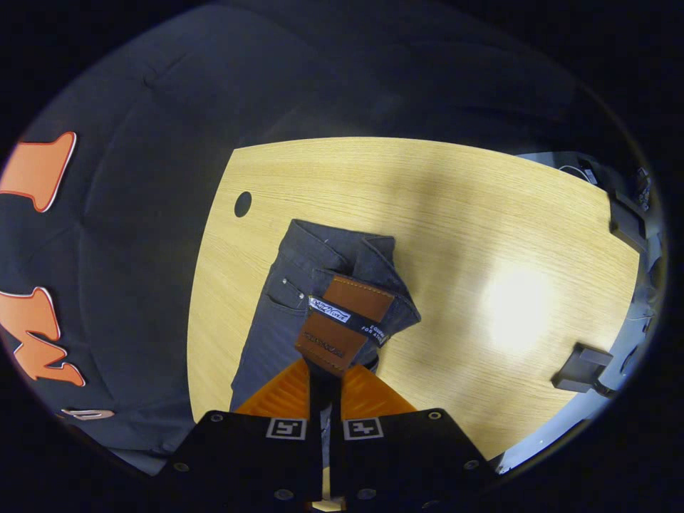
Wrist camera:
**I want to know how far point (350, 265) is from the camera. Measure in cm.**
The distance from the camera to point (350, 265) comes out to 27 cm.

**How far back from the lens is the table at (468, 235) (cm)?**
From the lens, the table at (468, 235) is about 21 cm away.

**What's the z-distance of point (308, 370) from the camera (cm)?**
From where the picture was taken, point (308, 370) is about 12 cm away.

